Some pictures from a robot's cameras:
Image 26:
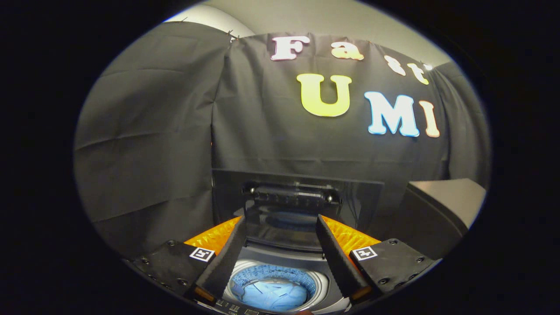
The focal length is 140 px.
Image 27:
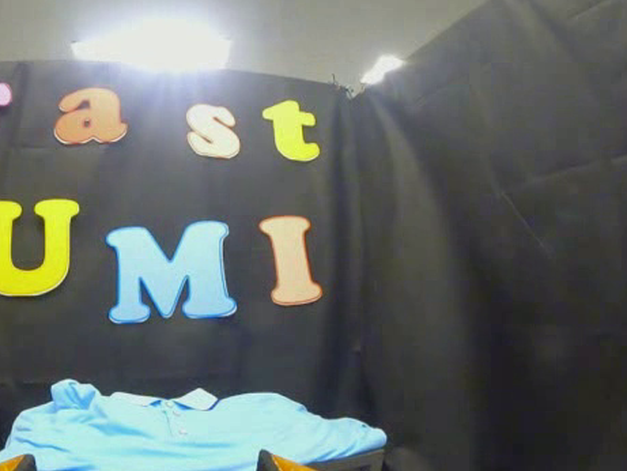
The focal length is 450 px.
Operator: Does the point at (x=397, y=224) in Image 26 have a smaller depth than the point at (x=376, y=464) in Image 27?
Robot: no
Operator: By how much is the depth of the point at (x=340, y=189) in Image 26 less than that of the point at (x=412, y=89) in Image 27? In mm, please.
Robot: 1029 millimeters
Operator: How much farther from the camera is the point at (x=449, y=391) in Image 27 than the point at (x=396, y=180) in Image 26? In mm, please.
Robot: 298 millimeters
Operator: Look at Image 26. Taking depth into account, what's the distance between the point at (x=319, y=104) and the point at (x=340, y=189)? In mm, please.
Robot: 676 millimeters
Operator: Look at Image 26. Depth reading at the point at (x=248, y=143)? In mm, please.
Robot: 749 millimeters
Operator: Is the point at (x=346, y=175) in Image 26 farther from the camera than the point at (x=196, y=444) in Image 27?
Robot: yes
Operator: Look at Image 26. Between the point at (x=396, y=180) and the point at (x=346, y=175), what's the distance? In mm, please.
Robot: 348 millimeters
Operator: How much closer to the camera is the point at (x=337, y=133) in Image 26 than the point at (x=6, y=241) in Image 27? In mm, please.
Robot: 287 millimeters
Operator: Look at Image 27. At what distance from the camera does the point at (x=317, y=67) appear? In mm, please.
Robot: 3326 millimeters
